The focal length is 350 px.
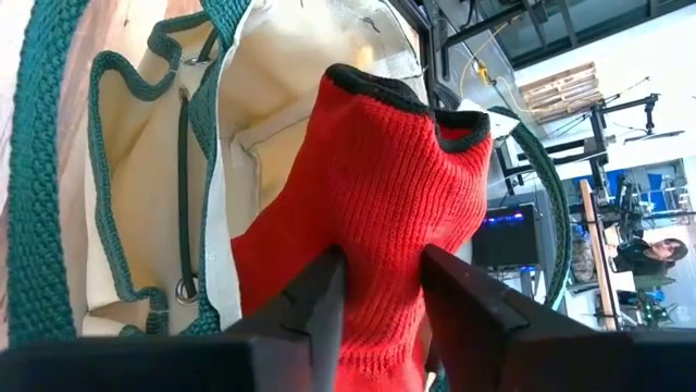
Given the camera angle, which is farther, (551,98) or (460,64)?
(551,98)

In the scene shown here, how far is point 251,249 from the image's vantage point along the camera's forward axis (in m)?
0.12

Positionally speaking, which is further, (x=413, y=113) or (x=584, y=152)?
(x=584, y=152)

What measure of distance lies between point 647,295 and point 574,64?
3.37m

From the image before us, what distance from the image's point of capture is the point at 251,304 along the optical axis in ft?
0.38

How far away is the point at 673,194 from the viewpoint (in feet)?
9.93

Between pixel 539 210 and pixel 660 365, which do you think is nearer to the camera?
pixel 660 365

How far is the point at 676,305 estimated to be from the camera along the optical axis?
2.60 m

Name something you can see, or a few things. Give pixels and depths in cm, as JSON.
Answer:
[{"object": "coarse red knit glove", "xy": [381, 219], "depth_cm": 9.2}]

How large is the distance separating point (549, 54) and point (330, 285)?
5829 mm

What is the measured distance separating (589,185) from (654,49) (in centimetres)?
262.6

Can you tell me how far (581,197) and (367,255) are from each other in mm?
3205

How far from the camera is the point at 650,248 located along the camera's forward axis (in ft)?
8.69

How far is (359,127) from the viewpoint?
0.09 meters

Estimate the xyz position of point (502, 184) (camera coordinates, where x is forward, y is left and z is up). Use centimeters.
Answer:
(351.3, -148.5, 10.6)

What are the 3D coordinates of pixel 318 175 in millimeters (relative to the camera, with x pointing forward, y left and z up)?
(98, 10, 5)

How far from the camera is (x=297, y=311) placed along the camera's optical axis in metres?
0.06

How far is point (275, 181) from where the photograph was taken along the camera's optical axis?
26.0cm
